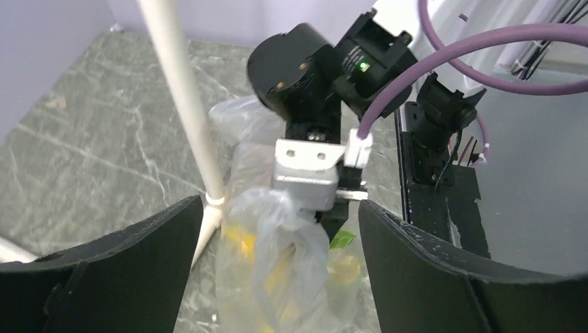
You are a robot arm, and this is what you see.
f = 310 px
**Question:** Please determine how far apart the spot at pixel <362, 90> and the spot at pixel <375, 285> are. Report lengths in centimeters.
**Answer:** 20.7

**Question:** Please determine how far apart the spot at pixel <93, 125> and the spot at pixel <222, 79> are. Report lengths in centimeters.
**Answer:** 26.3

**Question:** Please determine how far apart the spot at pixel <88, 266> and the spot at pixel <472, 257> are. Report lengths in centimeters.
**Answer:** 9.4

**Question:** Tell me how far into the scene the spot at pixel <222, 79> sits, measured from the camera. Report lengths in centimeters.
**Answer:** 66.0

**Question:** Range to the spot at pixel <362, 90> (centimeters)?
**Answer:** 28.6

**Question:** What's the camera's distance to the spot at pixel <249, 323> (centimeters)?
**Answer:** 37.6

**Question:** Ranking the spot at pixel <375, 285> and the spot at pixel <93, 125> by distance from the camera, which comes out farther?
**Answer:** spot at pixel <93, 125>

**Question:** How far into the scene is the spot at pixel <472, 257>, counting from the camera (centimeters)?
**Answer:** 8.0

